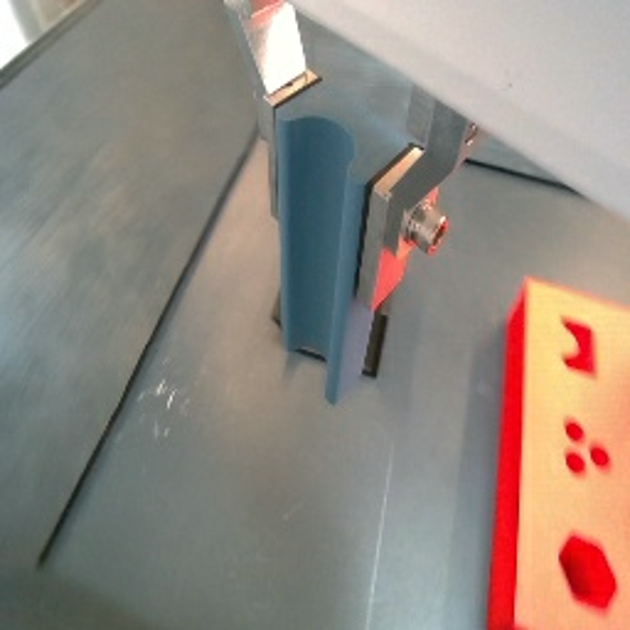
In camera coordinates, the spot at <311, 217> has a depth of 15 cm.
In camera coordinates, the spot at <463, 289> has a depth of 42 cm.
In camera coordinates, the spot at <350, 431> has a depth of 35 cm.
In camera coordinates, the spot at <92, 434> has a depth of 33 cm.
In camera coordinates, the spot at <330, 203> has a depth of 14 cm.
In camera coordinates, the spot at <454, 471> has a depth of 33 cm.
